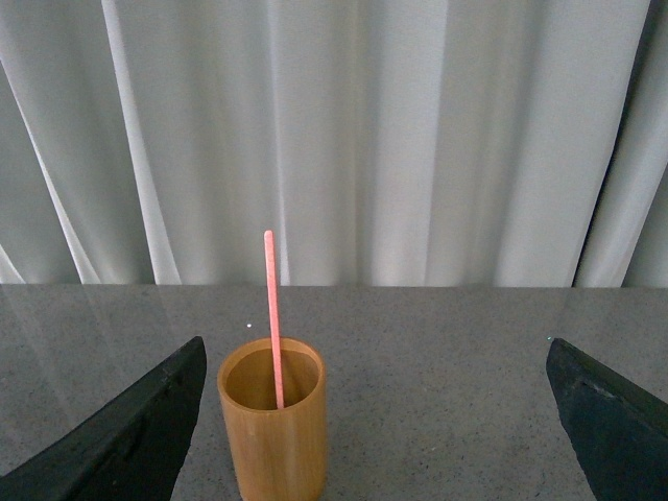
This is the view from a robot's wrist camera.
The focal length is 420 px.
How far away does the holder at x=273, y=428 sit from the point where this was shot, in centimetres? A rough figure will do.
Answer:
about 29 centimetres
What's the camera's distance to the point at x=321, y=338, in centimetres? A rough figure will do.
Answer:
about 54 centimetres
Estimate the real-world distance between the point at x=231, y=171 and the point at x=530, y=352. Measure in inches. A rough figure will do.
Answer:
about 18 inches
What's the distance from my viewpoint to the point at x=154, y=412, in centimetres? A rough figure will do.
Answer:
about 8 centimetres
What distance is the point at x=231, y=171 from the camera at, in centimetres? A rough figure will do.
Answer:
about 59 centimetres
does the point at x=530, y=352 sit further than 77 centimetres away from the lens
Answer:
nope
